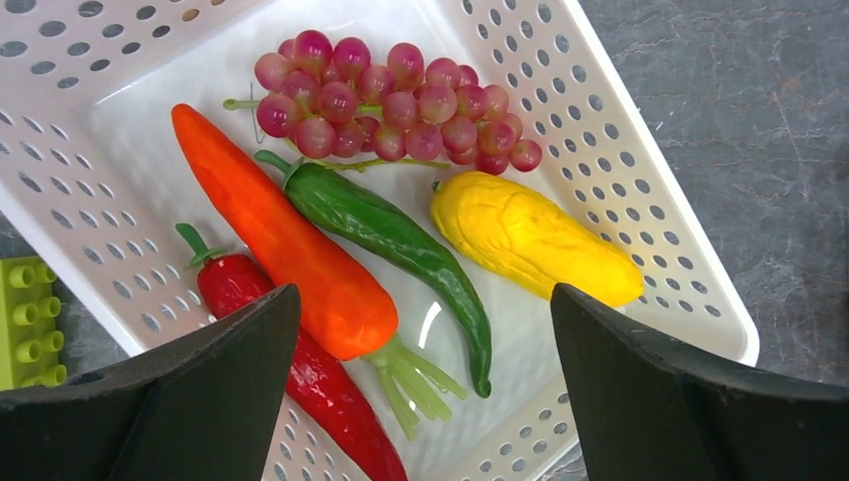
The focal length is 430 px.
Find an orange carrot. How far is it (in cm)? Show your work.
Position in the image: (348, 318)
Endpoints: (175, 131), (448, 418)
Size in the image = sqrt((448 - 175)^2 + (418 - 131)^2) = 396 px
Real size: about 19.4 cm
Depth = focal length * real size / size in the image = 430 * 19.4 / 396 = 21.1 cm
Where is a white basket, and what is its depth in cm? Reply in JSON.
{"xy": [119, 59], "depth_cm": 18.8}
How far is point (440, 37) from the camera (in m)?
0.242
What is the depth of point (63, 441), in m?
0.053
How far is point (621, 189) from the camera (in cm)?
21.3
